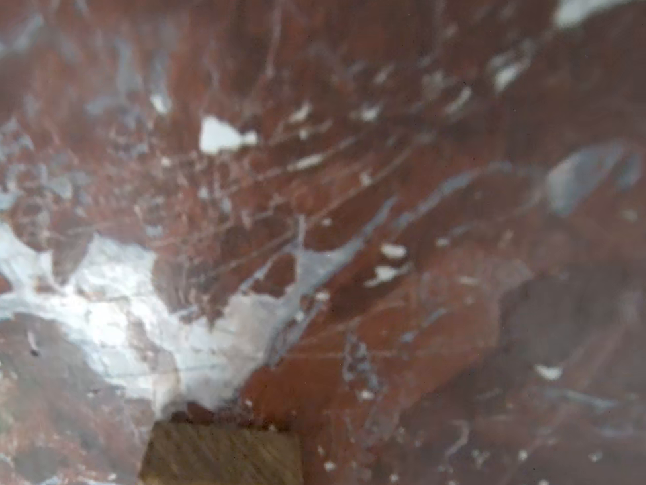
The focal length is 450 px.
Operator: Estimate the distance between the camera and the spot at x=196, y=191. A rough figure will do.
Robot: 70 millimeters
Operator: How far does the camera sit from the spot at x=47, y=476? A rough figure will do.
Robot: 89 millimeters
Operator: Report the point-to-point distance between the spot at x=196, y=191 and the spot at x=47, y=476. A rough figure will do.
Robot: 76 millimeters
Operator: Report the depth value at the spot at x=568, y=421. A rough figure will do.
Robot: 92 millimeters
